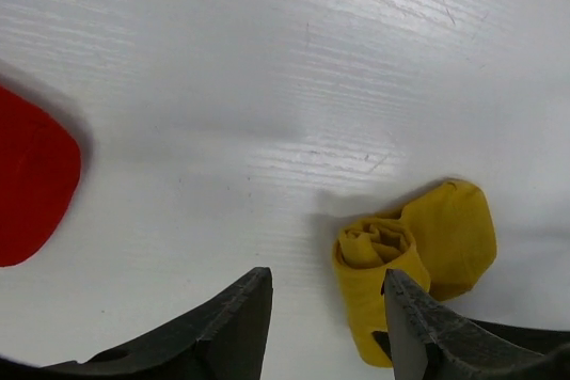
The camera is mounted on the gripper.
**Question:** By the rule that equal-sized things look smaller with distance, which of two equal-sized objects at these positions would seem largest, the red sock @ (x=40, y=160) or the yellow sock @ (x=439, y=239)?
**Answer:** the red sock

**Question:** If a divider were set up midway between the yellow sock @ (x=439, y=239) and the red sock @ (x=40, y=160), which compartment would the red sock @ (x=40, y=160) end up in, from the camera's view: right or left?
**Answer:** left

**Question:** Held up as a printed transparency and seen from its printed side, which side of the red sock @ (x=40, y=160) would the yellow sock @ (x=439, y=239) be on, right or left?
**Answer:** right

